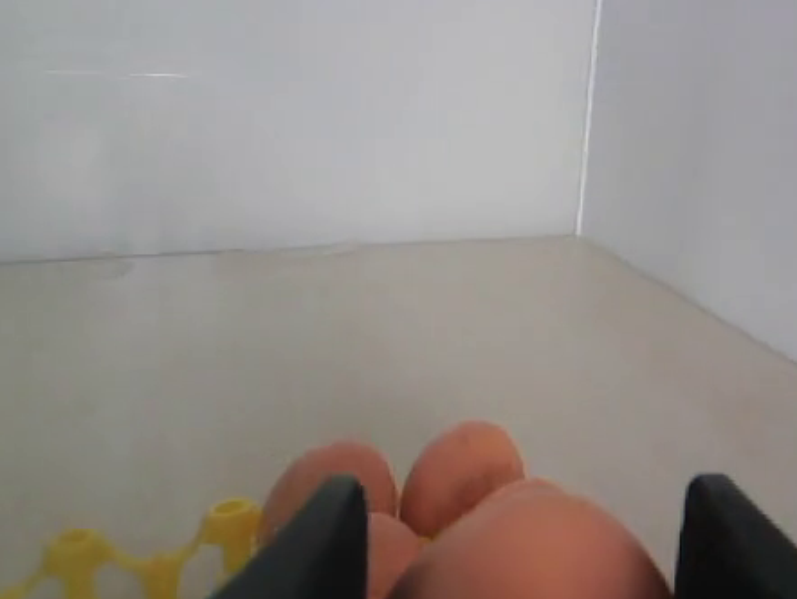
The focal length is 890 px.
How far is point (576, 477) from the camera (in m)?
0.430
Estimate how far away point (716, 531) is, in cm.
10.1
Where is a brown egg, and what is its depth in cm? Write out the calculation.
Pixel: (475, 459)
Endpoints: (401, 510), (510, 437)
Span in the image = sqrt((510 - 401)^2 + (510 - 437)^2) = 131 px
True span ≈ 4.6 cm
Depth = focal length * true span / span in the image = 890 * 4.6 / 131 = 31.3 cm
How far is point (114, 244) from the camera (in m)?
0.696
